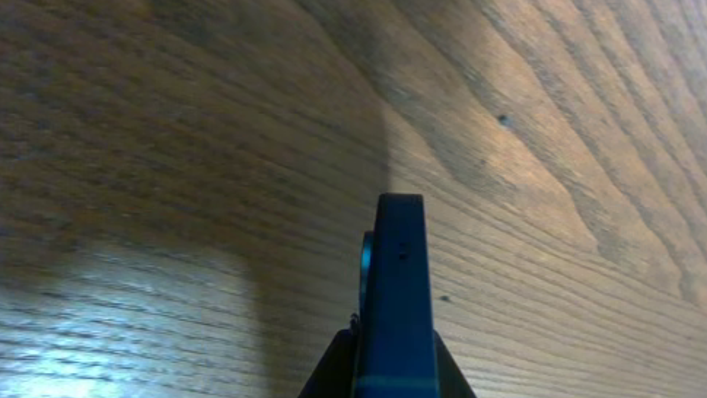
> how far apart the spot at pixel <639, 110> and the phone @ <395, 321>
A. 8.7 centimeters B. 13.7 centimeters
B
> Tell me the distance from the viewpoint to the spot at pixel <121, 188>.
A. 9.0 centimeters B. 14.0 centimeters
A
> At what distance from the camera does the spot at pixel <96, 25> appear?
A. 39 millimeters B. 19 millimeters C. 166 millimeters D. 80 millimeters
D
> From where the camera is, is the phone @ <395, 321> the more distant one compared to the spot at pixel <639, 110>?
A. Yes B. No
B
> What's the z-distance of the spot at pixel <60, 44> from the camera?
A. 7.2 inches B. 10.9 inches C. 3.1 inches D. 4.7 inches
C
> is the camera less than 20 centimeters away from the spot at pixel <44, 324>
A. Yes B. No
A
